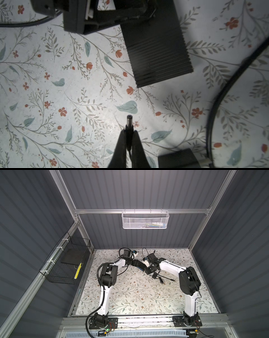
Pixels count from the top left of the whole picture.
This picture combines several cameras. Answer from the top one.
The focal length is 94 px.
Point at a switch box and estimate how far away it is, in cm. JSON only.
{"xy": [157, 55], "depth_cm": 11.1}
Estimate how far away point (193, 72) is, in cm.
12.8
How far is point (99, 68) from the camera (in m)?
0.153
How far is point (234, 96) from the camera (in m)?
0.120
